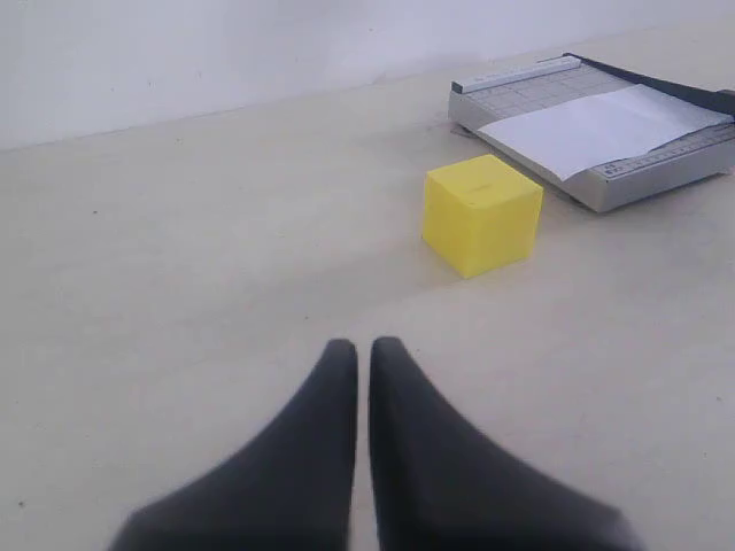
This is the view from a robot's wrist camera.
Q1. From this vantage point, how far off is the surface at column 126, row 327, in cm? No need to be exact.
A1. 37

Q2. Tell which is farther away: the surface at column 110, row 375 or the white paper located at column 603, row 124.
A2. white paper located at column 603, row 124

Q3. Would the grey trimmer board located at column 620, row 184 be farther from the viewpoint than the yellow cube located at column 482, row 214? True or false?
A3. true

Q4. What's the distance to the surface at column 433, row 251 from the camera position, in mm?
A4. 429

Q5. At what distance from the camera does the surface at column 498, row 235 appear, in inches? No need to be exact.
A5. 15

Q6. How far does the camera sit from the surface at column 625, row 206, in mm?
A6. 477

